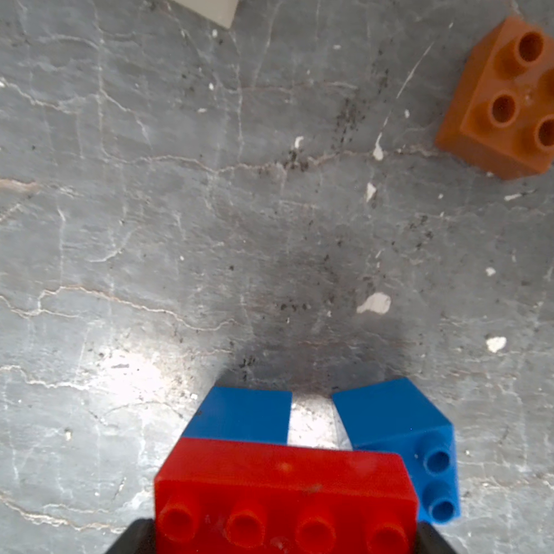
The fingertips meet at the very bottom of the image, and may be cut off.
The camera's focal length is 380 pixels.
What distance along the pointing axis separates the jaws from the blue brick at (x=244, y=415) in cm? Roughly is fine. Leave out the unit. 4
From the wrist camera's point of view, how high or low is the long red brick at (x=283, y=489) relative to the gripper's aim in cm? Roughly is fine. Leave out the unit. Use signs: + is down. -2
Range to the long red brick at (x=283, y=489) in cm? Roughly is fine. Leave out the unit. 8
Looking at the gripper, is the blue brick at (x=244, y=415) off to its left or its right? left
